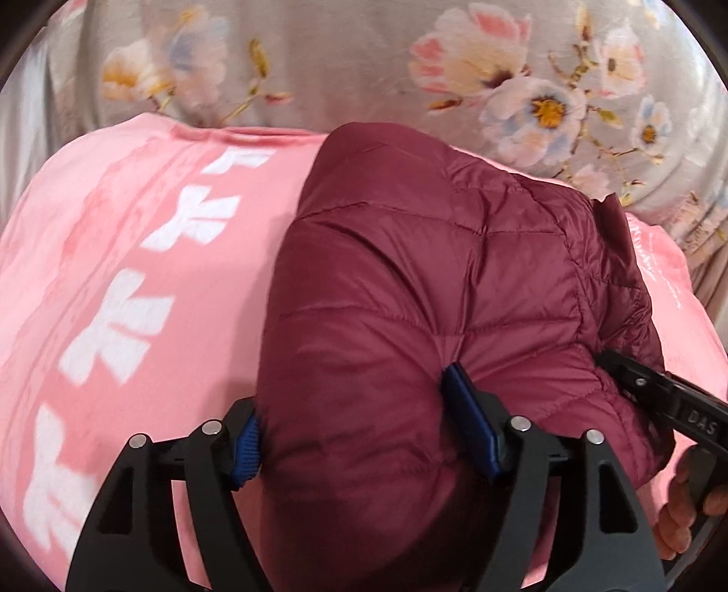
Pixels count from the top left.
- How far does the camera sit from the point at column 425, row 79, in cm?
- 30.6 centimeters
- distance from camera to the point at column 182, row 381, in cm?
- 14.0 centimeters
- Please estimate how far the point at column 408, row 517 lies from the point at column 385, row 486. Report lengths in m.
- 0.012 meters
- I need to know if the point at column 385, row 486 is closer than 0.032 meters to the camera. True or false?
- False
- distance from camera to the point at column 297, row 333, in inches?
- 3.9 inches
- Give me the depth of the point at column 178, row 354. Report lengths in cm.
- 15.2 centimeters
